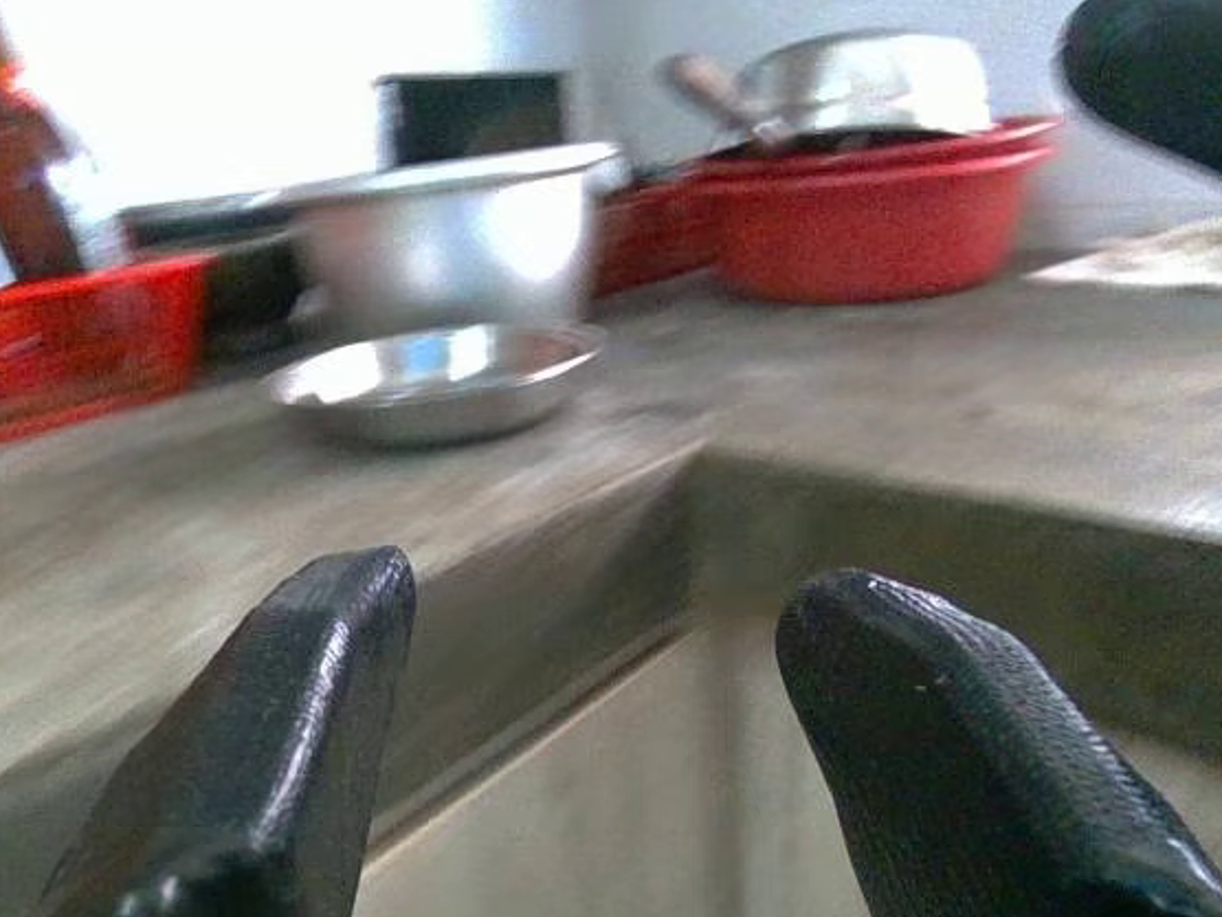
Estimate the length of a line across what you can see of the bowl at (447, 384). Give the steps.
Real span ≈ 14.5 cm
Edge pixels: (284, 404), (588, 368)
Span in pixels = √((588 - 284)² + (404 - 368)²) = 306 px
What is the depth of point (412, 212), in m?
0.500
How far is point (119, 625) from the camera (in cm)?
27.6
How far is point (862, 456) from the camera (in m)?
0.369
